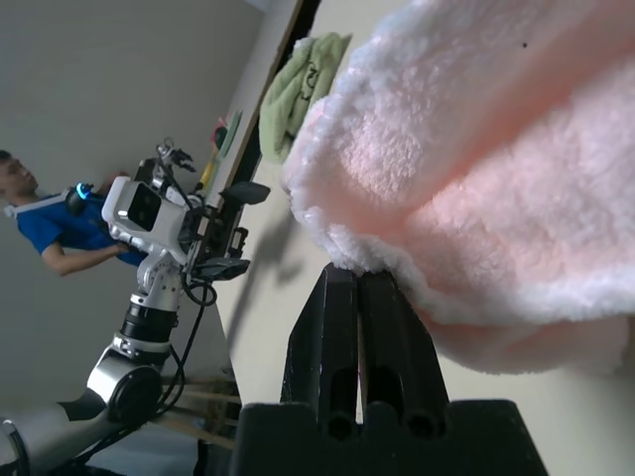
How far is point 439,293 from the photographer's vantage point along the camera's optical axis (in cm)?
11.1

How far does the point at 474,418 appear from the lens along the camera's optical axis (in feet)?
0.196

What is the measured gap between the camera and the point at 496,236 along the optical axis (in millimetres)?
104

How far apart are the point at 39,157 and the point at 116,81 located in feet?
1.451

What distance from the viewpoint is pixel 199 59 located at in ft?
5.599

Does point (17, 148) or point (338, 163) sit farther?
point (17, 148)

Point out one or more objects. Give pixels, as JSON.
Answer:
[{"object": "person", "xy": [40, 219]}]

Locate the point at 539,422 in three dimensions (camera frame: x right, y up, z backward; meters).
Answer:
(0.075, -0.060, -0.126)

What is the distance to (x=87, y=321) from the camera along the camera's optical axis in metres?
1.800

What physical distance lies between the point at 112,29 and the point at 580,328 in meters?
1.927

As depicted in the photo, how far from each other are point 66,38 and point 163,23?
1.233 ft

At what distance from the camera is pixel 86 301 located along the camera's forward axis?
70.30 inches

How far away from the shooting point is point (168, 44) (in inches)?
65.01

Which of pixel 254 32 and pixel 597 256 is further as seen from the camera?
pixel 254 32

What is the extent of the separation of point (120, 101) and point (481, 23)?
1.846m

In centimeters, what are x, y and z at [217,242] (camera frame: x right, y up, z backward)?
(-9.5, -0.2, -39.8)

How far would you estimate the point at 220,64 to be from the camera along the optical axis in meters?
1.739

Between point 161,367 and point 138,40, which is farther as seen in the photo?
point 138,40
